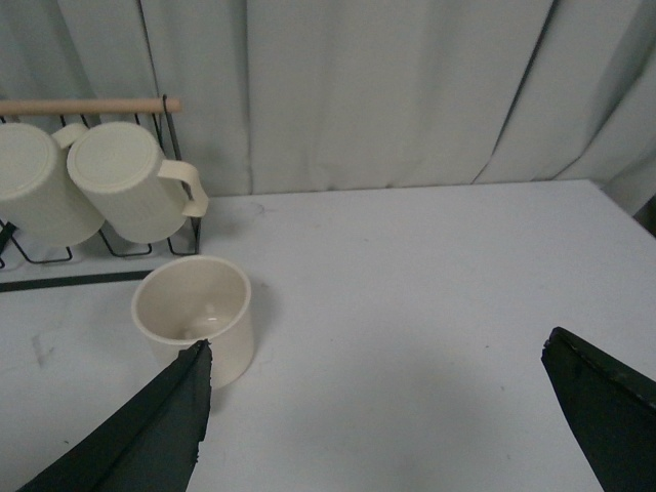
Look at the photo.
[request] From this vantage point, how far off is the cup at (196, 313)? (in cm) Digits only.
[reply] 41.4
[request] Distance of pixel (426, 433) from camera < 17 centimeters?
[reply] No
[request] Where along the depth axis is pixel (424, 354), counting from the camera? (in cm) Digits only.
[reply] 41.0
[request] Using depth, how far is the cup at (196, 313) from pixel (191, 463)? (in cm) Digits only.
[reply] 34.3
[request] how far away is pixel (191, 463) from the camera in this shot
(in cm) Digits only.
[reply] 8.8
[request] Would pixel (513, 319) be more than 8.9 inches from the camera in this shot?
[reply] Yes
